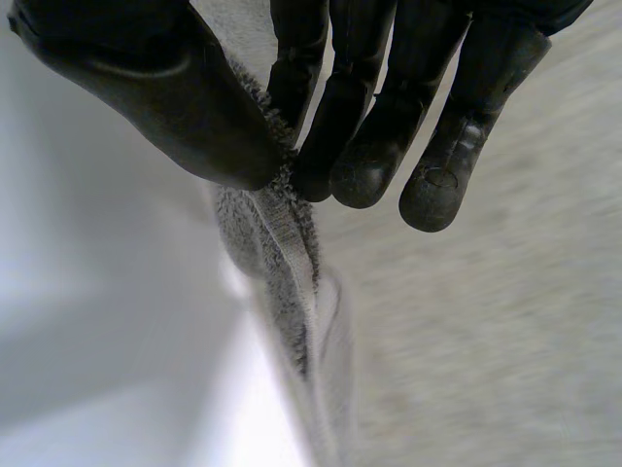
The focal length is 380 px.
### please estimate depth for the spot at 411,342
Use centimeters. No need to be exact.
Close to 56 centimeters.

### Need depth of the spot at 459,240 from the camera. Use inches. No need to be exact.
About 22 inches from the camera.

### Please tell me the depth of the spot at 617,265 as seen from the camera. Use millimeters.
Somewhere near 491 millimeters.

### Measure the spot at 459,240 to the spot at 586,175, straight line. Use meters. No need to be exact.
roughly 0.19 meters

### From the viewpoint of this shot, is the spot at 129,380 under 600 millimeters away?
yes

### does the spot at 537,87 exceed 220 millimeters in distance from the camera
yes

